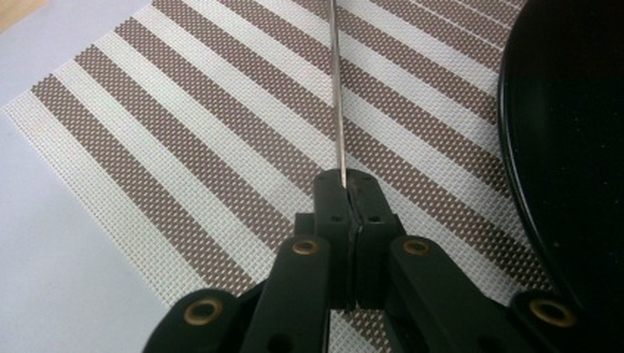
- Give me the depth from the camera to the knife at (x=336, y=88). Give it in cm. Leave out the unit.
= 13.0
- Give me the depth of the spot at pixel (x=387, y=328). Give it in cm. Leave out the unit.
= 7.4
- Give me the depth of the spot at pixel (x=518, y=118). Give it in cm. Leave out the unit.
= 9.6
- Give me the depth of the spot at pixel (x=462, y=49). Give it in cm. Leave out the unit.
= 13.7
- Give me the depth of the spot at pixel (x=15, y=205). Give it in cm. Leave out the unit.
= 12.3
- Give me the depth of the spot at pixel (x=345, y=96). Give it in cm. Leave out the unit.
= 13.1
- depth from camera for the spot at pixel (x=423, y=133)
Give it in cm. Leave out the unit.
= 12.3
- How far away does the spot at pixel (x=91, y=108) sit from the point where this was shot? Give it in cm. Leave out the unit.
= 13.8
